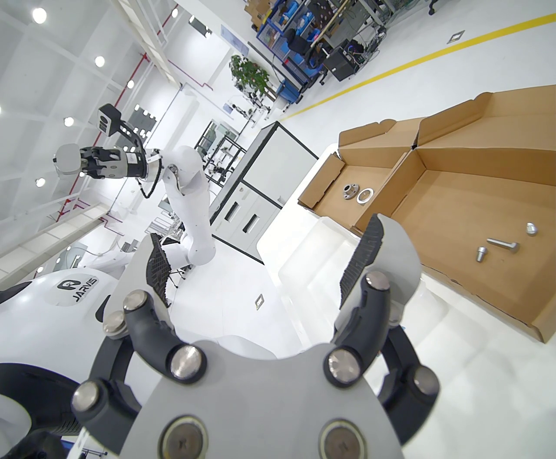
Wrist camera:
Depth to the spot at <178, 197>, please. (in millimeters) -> Somewhere near 555 mm.
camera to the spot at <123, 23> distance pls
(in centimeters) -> The spot at <123, 23> sits about 353.9 cm away.
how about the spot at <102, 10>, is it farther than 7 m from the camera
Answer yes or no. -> no
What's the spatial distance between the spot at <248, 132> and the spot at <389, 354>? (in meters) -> 5.970 m or so.
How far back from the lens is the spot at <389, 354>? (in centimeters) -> Estimated at 7.7 cm.
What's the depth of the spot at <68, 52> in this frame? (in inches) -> Estimated at 115.6 in.
